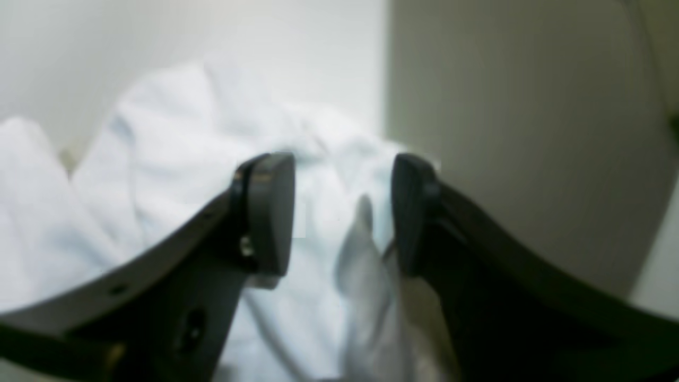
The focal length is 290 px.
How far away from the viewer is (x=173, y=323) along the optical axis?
60 mm

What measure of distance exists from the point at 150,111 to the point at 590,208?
21.8 centimetres

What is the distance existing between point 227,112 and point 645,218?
213 mm

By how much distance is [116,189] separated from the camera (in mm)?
123

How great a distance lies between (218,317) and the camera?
7.7cm

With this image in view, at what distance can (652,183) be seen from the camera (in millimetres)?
152

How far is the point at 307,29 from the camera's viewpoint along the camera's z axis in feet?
0.539

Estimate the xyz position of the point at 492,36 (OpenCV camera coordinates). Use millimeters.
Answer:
(88, -90, 168)

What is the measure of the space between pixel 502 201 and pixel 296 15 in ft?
0.500

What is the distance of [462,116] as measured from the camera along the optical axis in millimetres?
157

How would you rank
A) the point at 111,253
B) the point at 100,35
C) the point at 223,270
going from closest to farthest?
1. the point at 223,270
2. the point at 111,253
3. the point at 100,35

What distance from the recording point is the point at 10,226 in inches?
4.54

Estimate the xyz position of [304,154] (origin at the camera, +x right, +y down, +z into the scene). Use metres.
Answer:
(-0.016, -0.016, 0.125)

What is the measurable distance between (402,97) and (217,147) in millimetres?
98

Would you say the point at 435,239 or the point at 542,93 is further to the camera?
the point at 542,93

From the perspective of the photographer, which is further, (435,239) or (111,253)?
(111,253)

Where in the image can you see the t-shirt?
(175, 149)

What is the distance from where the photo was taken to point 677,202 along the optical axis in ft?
0.490
